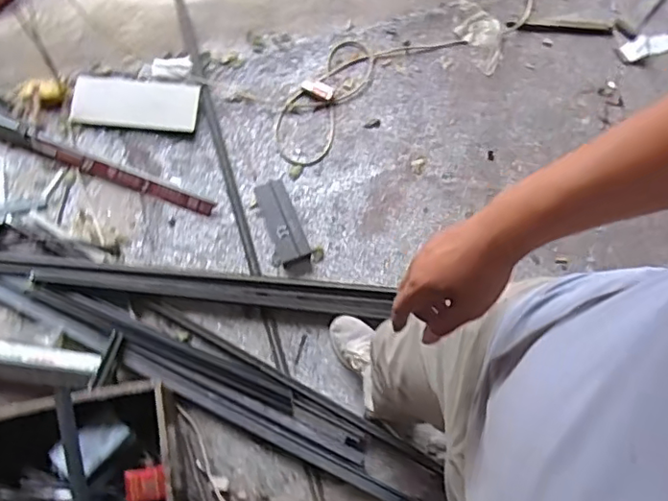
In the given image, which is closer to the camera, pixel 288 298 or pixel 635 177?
pixel 635 177

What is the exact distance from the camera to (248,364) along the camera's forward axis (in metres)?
1.331

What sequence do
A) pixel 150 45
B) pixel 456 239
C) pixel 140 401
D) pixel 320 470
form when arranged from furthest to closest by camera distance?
pixel 150 45 → pixel 320 470 → pixel 140 401 → pixel 456 239

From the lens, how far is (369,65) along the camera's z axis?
167.1 centimetres

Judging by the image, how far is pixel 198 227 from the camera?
1.462 m

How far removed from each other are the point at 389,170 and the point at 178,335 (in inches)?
27.94

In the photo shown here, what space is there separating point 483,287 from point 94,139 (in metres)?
1.305

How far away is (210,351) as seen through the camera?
1327 millimetres

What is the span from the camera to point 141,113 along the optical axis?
58.33 inches

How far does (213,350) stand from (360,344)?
34.8 cm

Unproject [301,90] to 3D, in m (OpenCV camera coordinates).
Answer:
(-0.091, -0.450, 1.596)

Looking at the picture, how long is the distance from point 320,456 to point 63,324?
0.668 meters

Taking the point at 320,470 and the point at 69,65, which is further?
the point at 69,65

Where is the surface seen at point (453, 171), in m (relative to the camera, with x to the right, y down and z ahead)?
(0.332, -0.221, 1.605)

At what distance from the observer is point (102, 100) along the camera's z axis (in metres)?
1.480

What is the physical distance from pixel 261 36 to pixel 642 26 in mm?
1204

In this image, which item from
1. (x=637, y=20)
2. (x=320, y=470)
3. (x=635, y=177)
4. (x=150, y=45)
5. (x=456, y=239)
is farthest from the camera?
(x=637, y=20)

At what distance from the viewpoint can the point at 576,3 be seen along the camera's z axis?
5.999 ft

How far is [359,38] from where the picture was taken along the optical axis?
1.683 m

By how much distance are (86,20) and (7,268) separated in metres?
0.703

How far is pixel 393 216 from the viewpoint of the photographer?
1.538 m

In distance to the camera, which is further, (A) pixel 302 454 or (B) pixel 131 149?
(B) pixel 131 149

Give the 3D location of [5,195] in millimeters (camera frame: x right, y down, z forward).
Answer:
(-849, -143, 1423)
